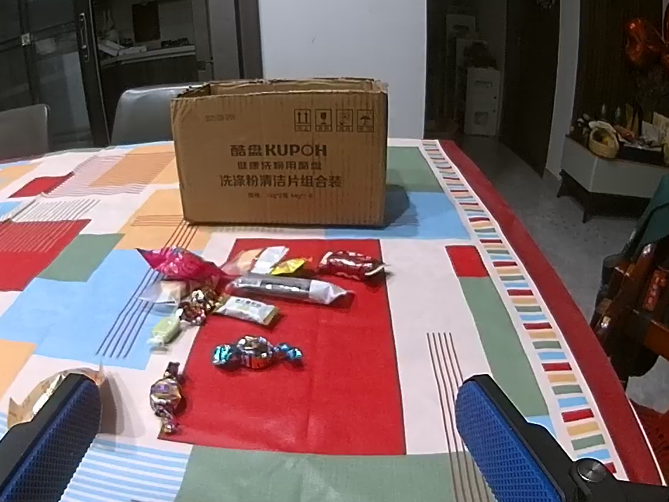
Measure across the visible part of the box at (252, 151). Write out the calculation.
Physical span ≈ 22.6 cm
Edge pixels: (176, 151), (386, 151)
Span in pixels = 386 - 176 = 210 px
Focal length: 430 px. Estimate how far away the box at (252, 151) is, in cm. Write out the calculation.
Distance from the camera = focal length × physical span / span in pixels = 430 × 22.6 / 210 = 46.3 cm
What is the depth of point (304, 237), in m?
0.47
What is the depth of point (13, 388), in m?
0.29
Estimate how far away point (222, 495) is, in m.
0.22
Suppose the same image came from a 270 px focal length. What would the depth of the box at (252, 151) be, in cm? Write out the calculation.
Distance from the camera = focal length × physical span / span in pixels = 270 × 22.6 / 210 = 29.1 cm
